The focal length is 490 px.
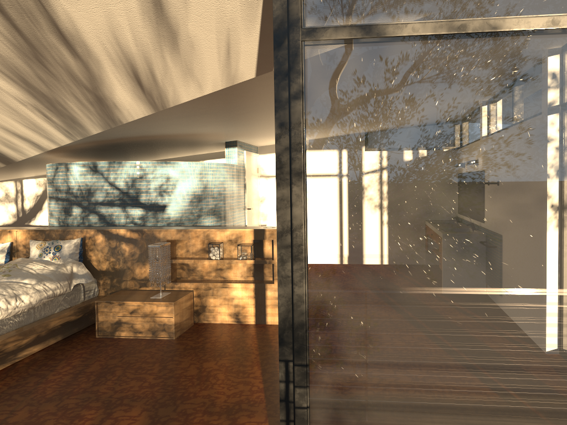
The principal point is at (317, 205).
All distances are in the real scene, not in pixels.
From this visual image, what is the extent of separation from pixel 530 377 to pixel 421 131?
1034mm

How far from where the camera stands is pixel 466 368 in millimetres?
1907

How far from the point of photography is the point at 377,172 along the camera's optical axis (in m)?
1.92

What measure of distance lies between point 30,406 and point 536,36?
3.58 metres

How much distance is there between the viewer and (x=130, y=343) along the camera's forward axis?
174 inches

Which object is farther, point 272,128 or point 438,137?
point 272,128

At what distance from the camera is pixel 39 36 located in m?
3.03

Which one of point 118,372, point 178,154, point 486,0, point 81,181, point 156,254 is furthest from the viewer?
point 178,154

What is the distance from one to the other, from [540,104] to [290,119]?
95 cm

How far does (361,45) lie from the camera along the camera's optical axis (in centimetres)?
190

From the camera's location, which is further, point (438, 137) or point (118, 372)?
point (118, 372)

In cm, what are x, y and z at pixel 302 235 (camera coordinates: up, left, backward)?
(-12, 6, -195)

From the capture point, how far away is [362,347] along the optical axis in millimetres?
1954

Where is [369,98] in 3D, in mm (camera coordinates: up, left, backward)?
(417, -202, -1906)

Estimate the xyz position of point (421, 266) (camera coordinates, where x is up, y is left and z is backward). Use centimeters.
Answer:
(-24, -41, -191)

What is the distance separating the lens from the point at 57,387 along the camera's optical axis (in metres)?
3.48

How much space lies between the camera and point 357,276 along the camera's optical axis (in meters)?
1.94

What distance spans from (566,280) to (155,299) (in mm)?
3794

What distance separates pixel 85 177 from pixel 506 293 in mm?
5495

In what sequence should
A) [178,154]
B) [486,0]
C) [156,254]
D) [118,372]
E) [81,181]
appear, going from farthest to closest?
[178,154], [81,181], [156,254], [118,372], [486,0]

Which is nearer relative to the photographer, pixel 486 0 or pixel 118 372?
pixel 486 0

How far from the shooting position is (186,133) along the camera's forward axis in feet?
20.1

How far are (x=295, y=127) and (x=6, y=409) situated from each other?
2.78 m
